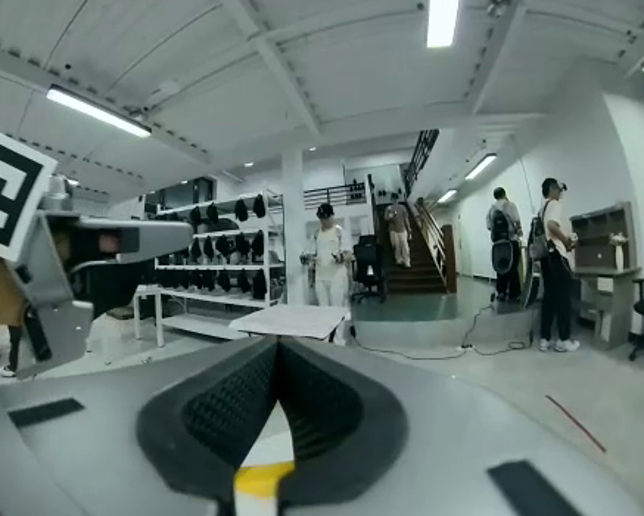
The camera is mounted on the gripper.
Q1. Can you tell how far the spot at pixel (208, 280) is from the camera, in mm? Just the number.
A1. 2482

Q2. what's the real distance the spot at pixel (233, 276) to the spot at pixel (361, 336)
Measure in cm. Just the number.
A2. 166.6

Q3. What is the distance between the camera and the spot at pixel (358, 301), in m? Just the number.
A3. 3.826

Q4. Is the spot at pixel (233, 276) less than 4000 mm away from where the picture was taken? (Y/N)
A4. Y.

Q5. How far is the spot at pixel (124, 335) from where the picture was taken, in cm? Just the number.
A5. 225.6

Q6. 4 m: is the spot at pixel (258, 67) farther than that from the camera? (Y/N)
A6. N.

